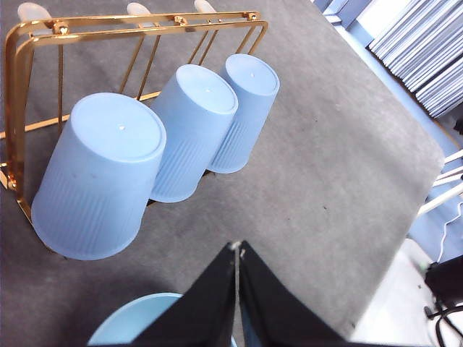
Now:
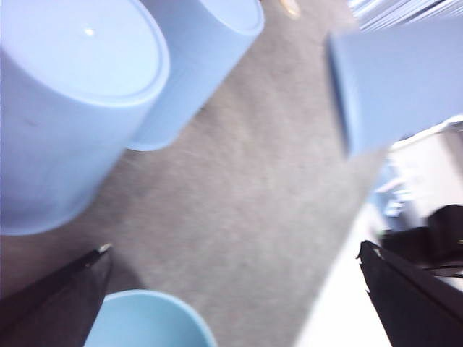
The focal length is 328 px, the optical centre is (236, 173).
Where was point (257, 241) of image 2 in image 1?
[284, 272]
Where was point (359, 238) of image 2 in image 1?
[399, 271]
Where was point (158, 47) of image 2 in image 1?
[159, 127]
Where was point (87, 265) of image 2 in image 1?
on the gripper
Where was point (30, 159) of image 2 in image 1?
[95, 196]
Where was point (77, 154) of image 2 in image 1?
[119, 190]
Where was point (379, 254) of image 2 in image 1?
on the gripper
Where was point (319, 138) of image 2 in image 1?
[342, 181]
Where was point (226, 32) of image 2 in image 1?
[209, 112]
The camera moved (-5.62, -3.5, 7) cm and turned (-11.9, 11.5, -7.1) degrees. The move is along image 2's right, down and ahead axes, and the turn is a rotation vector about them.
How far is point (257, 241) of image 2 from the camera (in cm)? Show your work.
In image 1: (284, 272)
Lens distortion: small
With the camera's turn undone = (284, 272) rotated by (11.9, -11.5, 7.1) degrees = (209, 202)
Parallax in x = 209 - 257 = -48 px
Pixels from centre = 209 - 236 = -27 px
Depth = (focal length * move right - pixels from centre * move ahead) / parallax = (328 * (-5.62) - (-27) * 7) / (-48) = (-1843.36 - (-189)) / (-48) = -1654.36 / (-48) = 34.5 cm
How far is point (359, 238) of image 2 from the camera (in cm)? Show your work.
In image 1: (399, 271)
Lens distortion: small
With the camera's turn undone = (399, 271) rotated by (11.9, -11.5, 7.1) degrees = (311, 209)
Parallax in x = 311 - 359 = -48 px
Pixels from centre = 311 - 236 = 75 px
Depth = (focal length * move right - pixels from centre * move ahead) / parallax = (328 * (-5.62) - 75 * 7) / (-48) = (-1843.36 - 525) / (-48) = -2368.36 / (-48) = 49.3 cm
